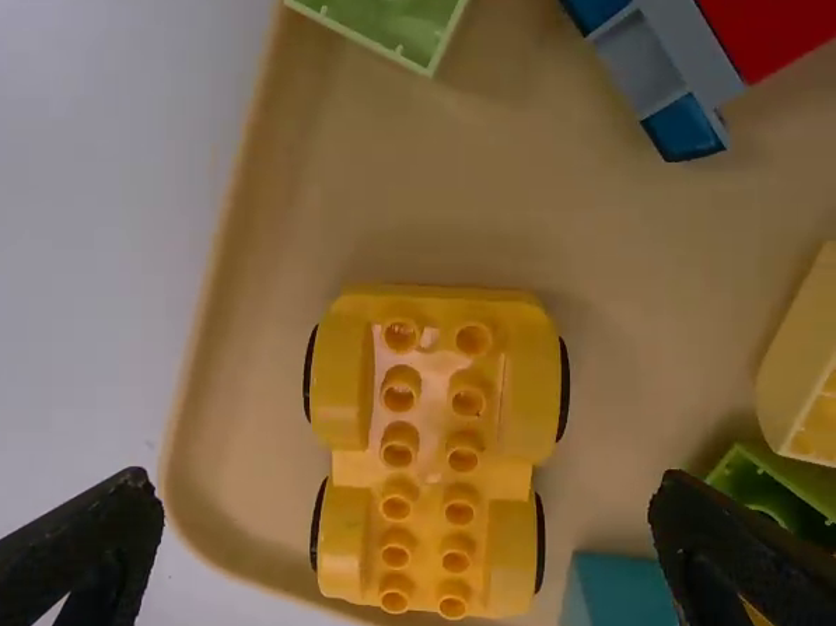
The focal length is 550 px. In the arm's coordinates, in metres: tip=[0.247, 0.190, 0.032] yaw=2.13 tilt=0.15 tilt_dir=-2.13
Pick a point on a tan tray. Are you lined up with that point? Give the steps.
Tan tray: at (472, 198)
Going straight down, the gripper lands at: (412, 392)
Offset right in the image ≈ 0.014 m
Offset up in the image ≈ 0.043 m
Image right, in the arm's axes = (cos(yaw), sin(yaw)) = (cos(2.13), sin(2.13)) = (-0.531, 0.848)
Image up, in the arm's axes = (-sin(yaw), cos(yaw)) = (-0.848, -0.531)
Move = offset right × image right + offset up × image up = 0.014 × (-0.531, 0.848) + 0.043 × (-0.848, -0.531) = (-0.044, -0.011) m
New position = tip + move = (0.247, 0.190) + (-0.044, -0.011) = (0.203, 0.179) m
Distance to move = √((-0.044)² + (-0.011)²) = 0.045 m
Lined up (within 0.02 m)? 0.045 ≥ 0.02, so no
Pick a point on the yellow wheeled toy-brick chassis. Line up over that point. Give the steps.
Yellow wheeled toy-brick chassis: at (430, 446)
Going straight down, the gripper lands at: (412, 392)
Offset right in the image ≈ 0.005 m
Offset up in the image ≈ -0.017 m
Image right, in the arm's axes = (cos(yaw), sin(yaw)) = (cos(2.13), sin(2.13)) = (-0.531, 0.848)
Image up, in the arm's axes = (-sin(yaw), cos(yaw)) = (-0.848, -0.531)
Move = offset right × image right + offset up × image up = 0.005 × (-0.531, 0.848) + (-0.017) × (-0.848, -0.531) = (0.012, 0.013) m
New position = tip + move = (0.247, 0.190) + (0.012, 0.013) = (0.259, 0.203) m
Distance to move = √(0.012² + 0.013²) = 0.018 m
Lined up before the move (within 0.02 m)? 0.018 < 0.02, so yes
